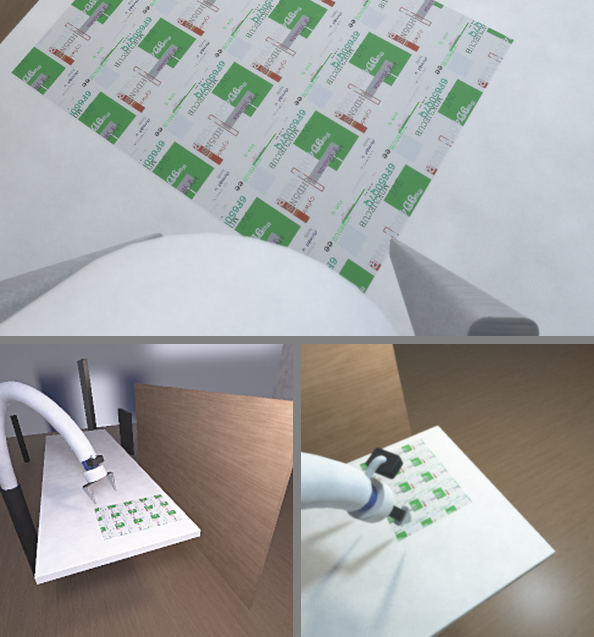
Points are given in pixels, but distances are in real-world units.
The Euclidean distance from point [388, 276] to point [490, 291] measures 6.0 cm.
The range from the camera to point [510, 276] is 17.9 cm.
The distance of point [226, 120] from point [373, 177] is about 10.7 cm.
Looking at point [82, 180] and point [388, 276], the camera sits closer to point [388, 276].
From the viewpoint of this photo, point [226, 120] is 22.1 cm away.
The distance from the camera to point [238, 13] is 23.6 cm.
